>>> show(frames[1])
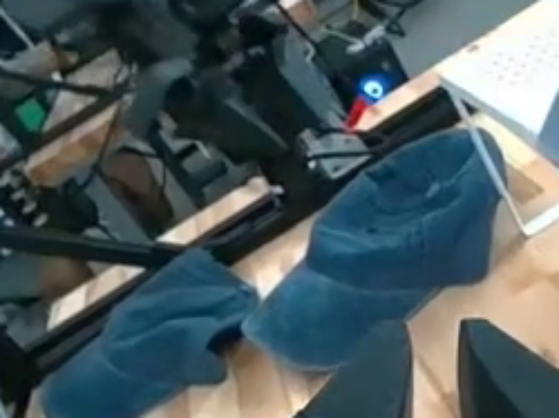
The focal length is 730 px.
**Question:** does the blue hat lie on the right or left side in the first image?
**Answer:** right

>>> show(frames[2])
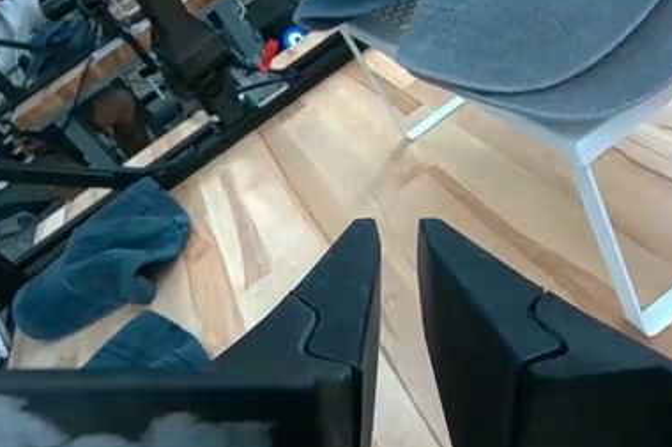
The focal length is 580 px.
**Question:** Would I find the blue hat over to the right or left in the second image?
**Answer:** left

